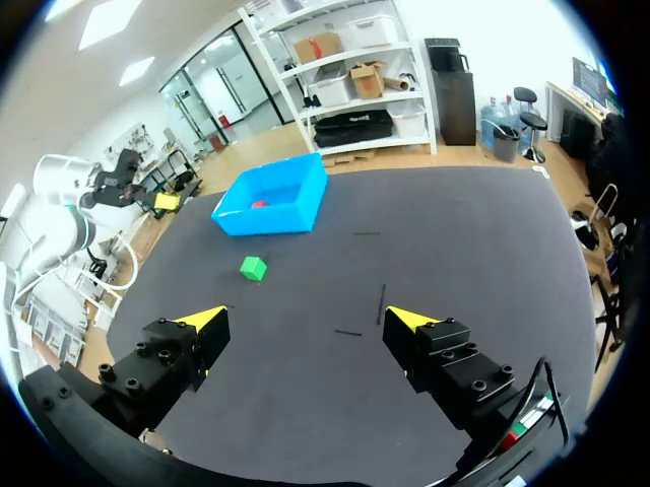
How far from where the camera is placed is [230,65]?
106.53 inches

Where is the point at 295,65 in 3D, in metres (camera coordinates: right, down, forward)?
(-0.174, -1.590, 1.516)

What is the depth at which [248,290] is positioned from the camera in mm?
361

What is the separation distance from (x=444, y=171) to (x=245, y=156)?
310.0cm

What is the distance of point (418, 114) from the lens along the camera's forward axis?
1346 millimetres

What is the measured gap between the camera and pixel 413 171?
1.308ft

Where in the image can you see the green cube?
(253, 268)

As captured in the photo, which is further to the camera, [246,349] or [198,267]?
[198,267]

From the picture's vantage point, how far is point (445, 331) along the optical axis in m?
0.067

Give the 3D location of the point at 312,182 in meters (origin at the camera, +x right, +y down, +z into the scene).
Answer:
(-0.003, -0.103, 0.395)

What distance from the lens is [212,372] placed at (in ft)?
0.876

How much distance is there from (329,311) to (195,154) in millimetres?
4987

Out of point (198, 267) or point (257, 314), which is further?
point (198, 267)

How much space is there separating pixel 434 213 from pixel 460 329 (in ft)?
0.975

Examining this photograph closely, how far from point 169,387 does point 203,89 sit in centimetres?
476.2

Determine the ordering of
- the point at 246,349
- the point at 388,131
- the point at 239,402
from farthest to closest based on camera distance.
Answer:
the point at 388,131 → the point at 246,349 → the point at 239,402

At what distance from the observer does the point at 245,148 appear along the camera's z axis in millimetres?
3278

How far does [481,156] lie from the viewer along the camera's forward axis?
128.0 centimetres
